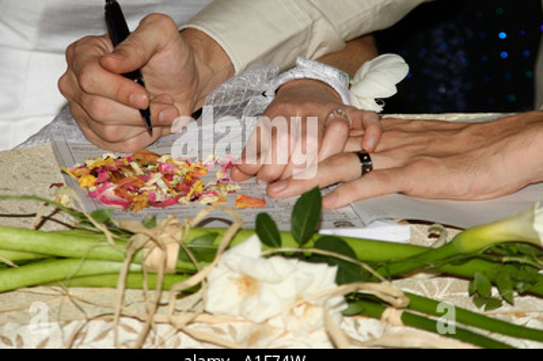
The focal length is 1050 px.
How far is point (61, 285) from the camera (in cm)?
74.8
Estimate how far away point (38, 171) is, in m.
0.942
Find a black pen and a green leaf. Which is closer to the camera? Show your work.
Black pen: pixel (118, 37), depth ≈ 101.1 cm
Green leaf: pixel (306, 216), depth ≈ 72.9 cm
Depths: 72.9 < 101.1
Closer: green leaf
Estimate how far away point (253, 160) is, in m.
0.911
